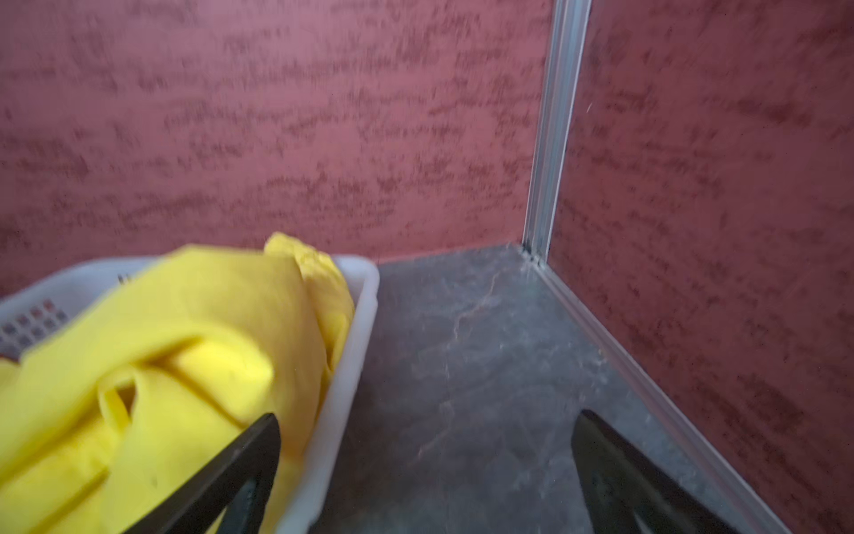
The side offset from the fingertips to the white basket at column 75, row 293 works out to 14.2 inches left.
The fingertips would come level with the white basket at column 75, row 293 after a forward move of 8.1 inches.
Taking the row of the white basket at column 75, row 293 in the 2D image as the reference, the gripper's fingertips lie below it.
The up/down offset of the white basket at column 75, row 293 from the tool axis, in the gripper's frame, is 3.3 inches down.
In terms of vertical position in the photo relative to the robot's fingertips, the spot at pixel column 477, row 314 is further up.
